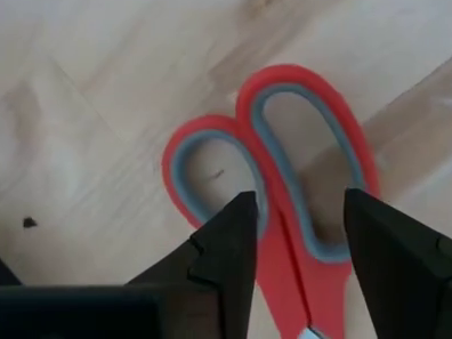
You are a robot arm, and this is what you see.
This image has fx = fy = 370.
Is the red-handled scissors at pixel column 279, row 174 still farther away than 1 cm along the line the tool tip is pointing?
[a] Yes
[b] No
a
